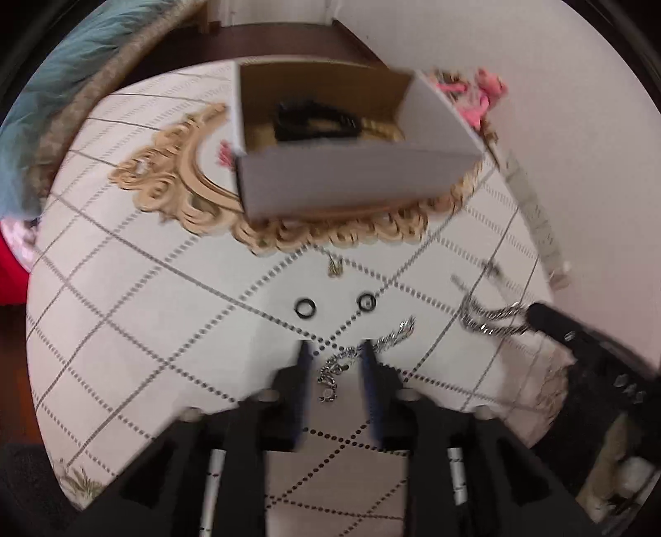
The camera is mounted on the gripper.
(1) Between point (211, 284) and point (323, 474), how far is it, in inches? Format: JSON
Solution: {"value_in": 5.8}
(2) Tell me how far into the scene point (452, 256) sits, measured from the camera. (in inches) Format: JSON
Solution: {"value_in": 8.0}
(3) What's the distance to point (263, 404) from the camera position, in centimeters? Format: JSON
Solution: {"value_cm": 7.4}
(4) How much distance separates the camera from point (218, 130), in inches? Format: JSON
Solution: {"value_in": 7.6}
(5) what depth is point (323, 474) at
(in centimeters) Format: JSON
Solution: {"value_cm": 13.0}
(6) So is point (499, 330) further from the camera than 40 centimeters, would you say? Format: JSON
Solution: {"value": false}
